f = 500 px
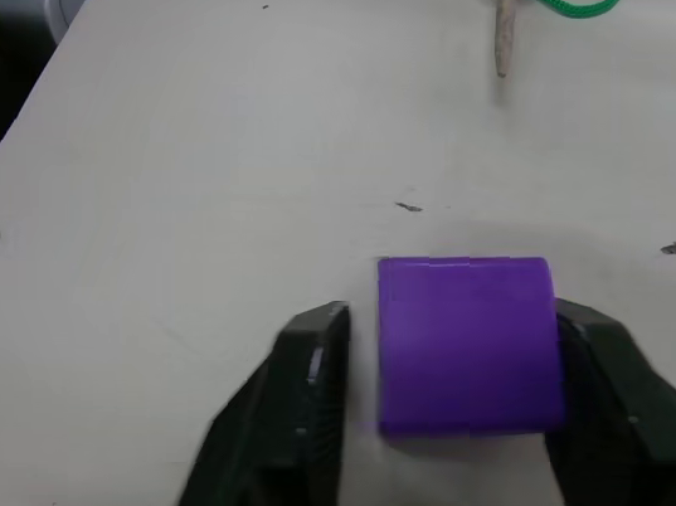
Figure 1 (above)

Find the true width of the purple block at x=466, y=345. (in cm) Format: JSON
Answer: {"result_cm": 2.9}
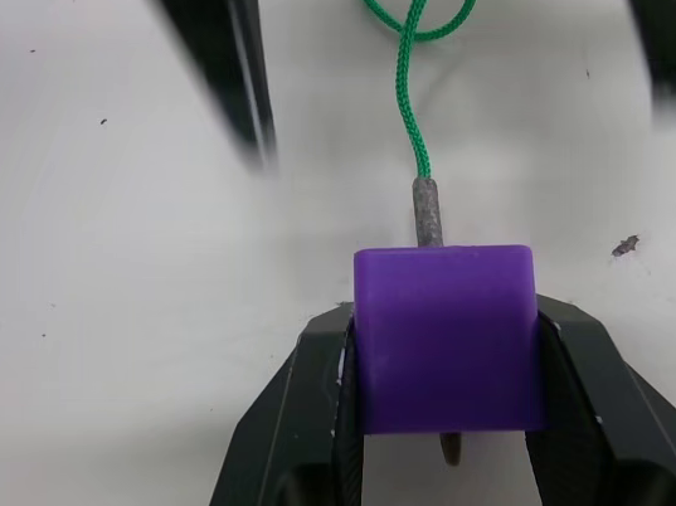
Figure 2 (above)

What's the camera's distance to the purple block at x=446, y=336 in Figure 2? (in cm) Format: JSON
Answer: {"result_cm": 7.6}
